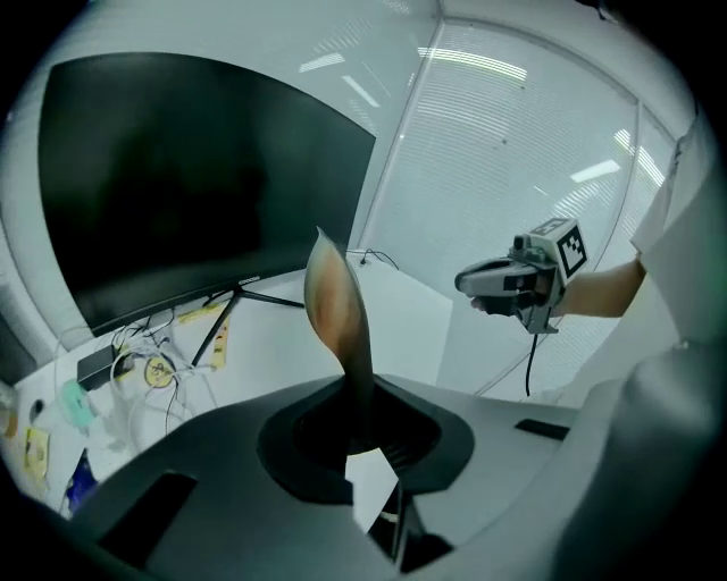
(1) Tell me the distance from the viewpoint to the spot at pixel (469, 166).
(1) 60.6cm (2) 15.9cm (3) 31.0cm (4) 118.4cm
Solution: 1
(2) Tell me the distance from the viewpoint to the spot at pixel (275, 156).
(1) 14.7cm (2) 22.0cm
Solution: 2
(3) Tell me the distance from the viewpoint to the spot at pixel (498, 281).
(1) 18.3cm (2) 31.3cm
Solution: 1
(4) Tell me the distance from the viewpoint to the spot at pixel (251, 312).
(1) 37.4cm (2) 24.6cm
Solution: 1
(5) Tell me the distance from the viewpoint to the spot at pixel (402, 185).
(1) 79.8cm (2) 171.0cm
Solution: 1
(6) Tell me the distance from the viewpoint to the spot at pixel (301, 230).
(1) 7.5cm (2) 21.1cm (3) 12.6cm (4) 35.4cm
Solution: 4
